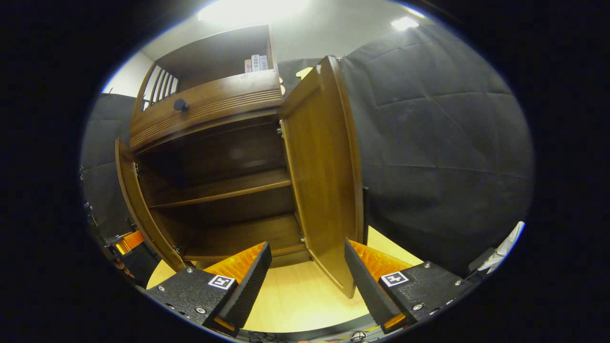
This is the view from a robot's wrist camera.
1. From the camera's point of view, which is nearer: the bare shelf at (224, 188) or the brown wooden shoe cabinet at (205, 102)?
Of the bare shelf at (224, 188) and the brown wooden shoe cabinet at (205, 102), the camera is closer to the brown wooden shoe cabinet.
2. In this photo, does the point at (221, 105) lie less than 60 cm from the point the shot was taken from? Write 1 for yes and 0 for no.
1
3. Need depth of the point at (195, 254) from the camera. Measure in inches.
The distance between the lens and the point at (195, 254) is 16.4 in.
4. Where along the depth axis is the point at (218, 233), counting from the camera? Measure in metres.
The depth of the point at (218, 233) is 0.621 m.
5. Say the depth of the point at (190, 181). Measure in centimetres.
The camera sees the point at (190, 181) at a depth of 65.2 cm.
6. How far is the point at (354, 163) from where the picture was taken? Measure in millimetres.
The distance from the camera to the point at (354, 163) is 144 mm.
